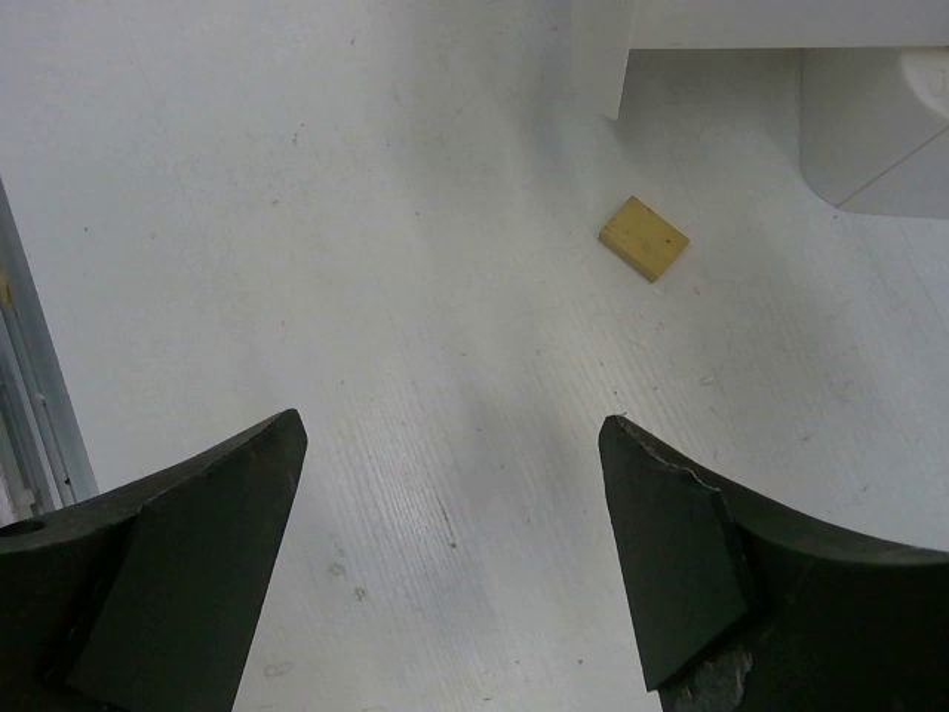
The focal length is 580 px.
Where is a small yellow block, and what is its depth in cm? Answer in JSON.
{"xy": [638, 233], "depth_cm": 25.0}
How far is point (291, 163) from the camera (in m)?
0.285
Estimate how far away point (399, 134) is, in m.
0.279
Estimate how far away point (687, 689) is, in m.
0.092
